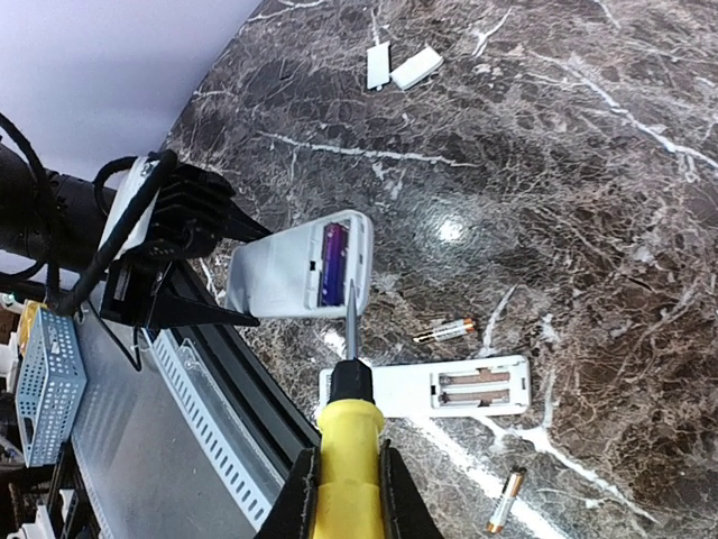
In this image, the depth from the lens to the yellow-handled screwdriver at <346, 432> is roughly 91 mm.
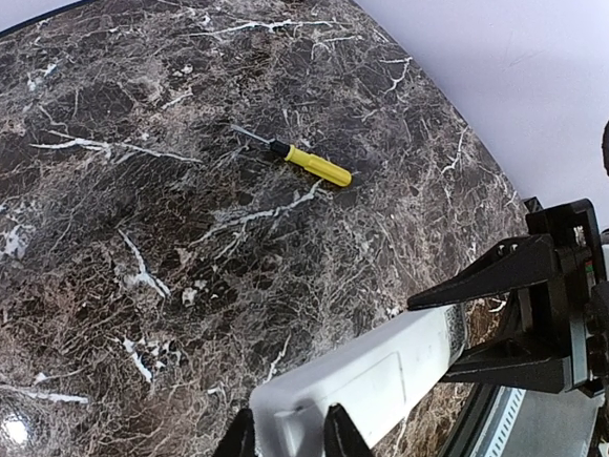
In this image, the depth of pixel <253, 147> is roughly 377 mm.
